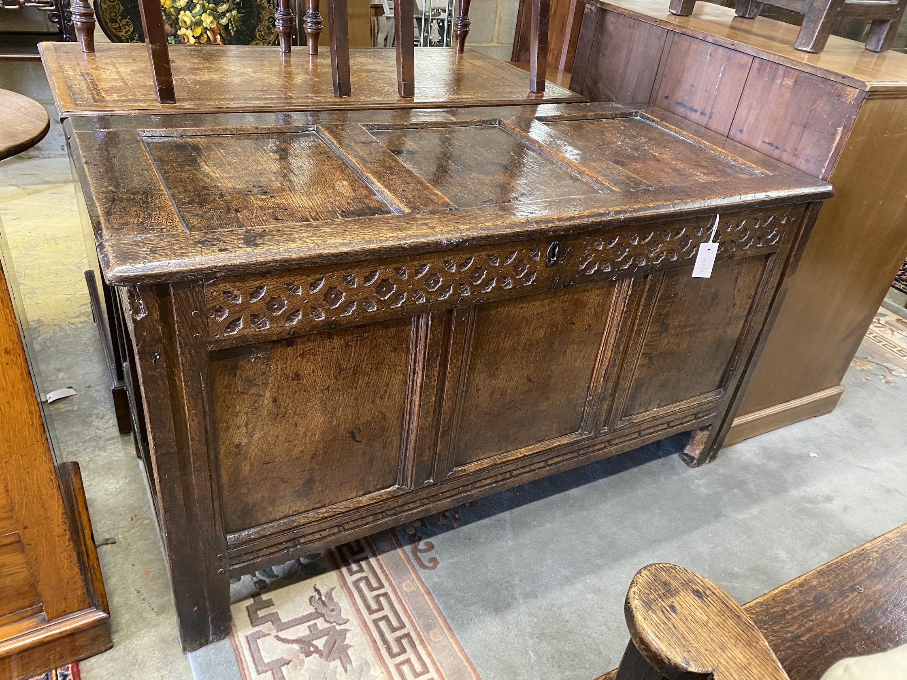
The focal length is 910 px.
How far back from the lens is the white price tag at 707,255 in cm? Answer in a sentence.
The picture puts the white price tag at 707,255 at a depth of 165 centimetres.

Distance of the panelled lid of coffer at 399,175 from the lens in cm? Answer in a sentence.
The distance between the lens and the panelled lid of coffer at 399,175 is 150 centimetres.

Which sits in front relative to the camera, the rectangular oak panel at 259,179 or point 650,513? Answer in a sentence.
The rectangular oak panel at 259,179 and point 650,513 differ in depth, and the closer of them is the rectangular oak panel at 259,179.

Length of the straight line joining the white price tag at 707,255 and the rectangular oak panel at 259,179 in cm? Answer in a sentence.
Measured point to point, the white price tag at 707,255 and the rectangular oak panel at 259,179 are 80 centimetres apart.

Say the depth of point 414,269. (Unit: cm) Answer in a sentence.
Point 414,269 sits 137 centimetres from the camera.

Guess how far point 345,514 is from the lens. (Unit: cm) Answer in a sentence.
The camera is separated from point 345,514 by 157 centimetres.

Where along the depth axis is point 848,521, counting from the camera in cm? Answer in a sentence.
Point 848,521 is at a depth of 195 centimetres.

